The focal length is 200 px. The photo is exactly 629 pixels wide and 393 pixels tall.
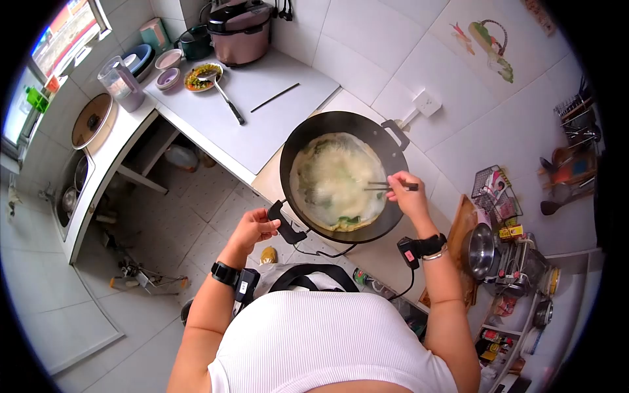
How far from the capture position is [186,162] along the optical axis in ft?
3.77

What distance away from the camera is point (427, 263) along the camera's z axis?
0.34m

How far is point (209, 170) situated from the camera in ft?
4.30

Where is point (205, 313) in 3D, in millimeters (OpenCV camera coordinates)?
(-178, 205, 295)

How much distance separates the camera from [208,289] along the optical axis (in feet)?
1.05

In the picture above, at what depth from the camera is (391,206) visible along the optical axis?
21.62 inches

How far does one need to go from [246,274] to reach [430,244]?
0.36m

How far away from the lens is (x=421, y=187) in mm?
357

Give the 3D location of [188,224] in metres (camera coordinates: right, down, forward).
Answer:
(-0.784, 0.154, 1.214)

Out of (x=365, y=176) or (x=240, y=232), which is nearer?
(x=240, y=232)

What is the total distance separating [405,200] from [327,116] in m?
0.42

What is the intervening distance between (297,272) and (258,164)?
15.75 inches

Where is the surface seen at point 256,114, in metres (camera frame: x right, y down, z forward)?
(-0.174, -0.326, 0.691)

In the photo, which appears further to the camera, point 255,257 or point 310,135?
point 255,257

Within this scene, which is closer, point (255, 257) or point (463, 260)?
point (463, 260)

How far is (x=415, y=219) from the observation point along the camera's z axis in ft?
1.16

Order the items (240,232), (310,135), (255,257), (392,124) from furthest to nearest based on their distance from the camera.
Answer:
(255,257) > (310,135) > (392,124) > (240,232)

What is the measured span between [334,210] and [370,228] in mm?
118

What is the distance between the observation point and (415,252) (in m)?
0.35

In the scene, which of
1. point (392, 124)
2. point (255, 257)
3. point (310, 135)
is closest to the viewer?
point (392, 124)

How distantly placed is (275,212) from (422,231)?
0.31 meters

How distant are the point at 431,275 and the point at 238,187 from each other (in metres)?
1.23

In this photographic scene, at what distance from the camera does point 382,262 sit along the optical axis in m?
0.62
